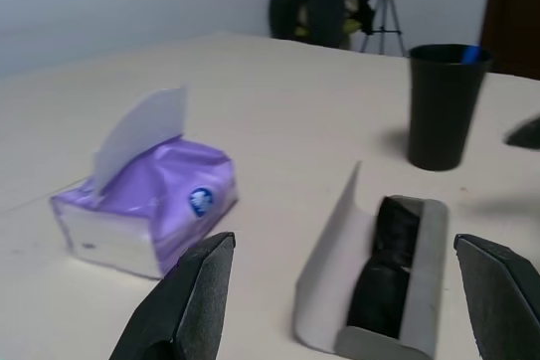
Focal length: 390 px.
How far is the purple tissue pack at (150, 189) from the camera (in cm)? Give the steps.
Actual size: about 13.1 cm
Edge pixels: (82, 258), (197, 143)
Size in pixels = sqrt((197 - 82)^2 + (258 - 143)^2) = 163 px
Depth = focal length * actual size / size in pixels = 390 * 13.1 / 163 = 31.3 cm
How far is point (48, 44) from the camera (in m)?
1.24
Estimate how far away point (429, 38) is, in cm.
213.1
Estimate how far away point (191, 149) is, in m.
0.33
